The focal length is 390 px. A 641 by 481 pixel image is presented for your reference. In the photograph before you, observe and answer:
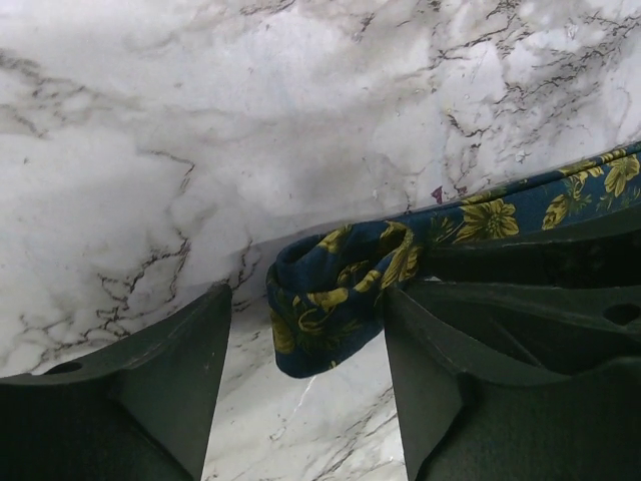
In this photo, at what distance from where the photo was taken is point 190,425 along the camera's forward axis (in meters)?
0.103

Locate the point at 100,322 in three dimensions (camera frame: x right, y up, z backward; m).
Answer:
(-0.076, -0.026, -0.132)

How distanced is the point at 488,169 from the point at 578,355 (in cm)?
10.5

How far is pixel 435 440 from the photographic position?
78 millimetres

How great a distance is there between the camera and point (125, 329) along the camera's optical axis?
0.138 m

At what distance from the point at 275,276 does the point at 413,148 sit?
3.36 inches

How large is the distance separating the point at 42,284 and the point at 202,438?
6.8 cm

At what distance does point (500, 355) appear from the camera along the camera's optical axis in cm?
8.4

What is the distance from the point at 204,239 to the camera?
0.465 ft

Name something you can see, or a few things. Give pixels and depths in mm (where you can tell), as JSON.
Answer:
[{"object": "desk", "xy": [150, 120], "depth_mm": 121}, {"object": "navy floral tie", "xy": [331, 310]}]

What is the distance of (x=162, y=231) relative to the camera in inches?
5.24

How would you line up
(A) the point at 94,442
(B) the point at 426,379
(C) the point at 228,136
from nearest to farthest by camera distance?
(A) the point at 94,442 < (B) the point at 426,379 < (C) the point at 228,136

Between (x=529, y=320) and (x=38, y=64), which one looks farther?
(x=529, y=320)

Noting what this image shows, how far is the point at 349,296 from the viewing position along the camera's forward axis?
0.467 feet

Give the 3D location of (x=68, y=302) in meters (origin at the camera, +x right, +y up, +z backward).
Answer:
(-0.082, -0.018, -0.125)

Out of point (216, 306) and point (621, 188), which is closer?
point (216, 306)

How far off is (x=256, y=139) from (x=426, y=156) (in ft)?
0.272

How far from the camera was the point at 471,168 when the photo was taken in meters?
0.199
